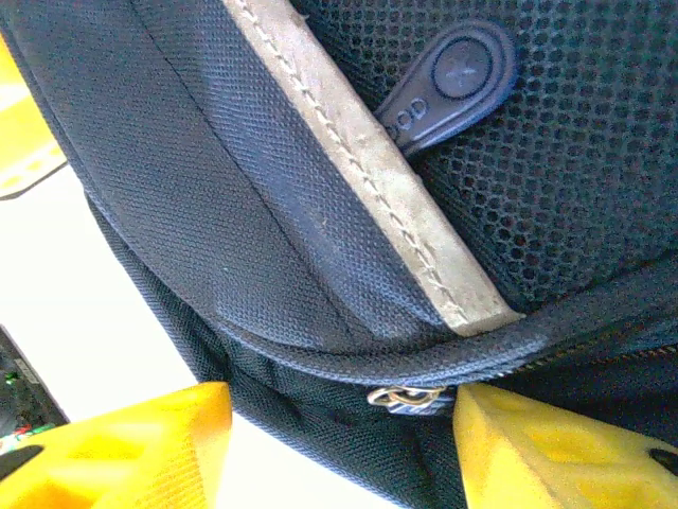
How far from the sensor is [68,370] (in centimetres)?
36.6

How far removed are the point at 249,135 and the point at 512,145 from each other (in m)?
0.05

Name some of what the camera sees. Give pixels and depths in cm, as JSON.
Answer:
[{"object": "metal zipper slider", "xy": [408, 398], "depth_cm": 8.6}]

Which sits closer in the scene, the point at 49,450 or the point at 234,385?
the point at 49,450

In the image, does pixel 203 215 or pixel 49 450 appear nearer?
pixel 49 450

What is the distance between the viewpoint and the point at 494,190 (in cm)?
6.6

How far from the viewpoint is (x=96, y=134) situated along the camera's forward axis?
0.319 ft

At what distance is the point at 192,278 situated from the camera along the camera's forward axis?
93mm

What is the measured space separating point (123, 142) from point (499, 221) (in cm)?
8.3

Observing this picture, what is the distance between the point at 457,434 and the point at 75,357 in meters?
0.37

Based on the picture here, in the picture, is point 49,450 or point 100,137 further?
point 100,137

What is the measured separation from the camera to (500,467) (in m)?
0.07

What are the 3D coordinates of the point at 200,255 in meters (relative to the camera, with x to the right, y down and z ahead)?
(-0.030, 0.000, 0.091)

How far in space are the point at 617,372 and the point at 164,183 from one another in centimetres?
9.8

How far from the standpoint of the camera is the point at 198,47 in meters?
0.08

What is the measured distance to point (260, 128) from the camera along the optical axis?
0.08m

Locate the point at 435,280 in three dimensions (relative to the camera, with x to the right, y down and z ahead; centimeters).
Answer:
(1.6, 0.4, 6.7)

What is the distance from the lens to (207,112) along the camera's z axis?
0.280 feet
